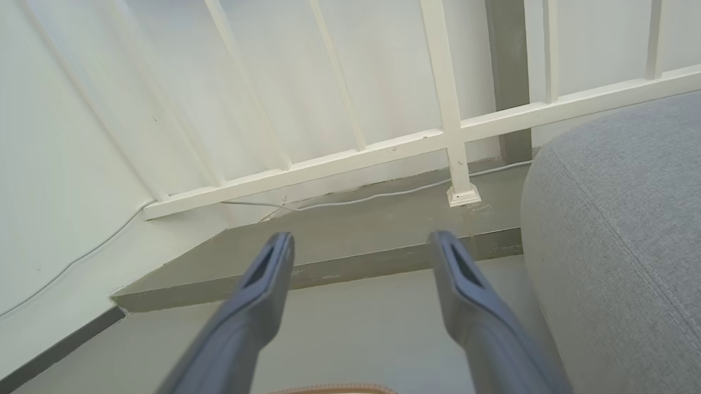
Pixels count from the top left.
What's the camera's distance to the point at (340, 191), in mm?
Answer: 1132
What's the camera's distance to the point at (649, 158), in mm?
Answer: 333
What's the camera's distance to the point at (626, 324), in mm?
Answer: 260
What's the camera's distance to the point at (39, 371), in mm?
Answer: 897
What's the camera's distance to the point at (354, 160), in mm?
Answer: 808
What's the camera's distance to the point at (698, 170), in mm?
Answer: 292
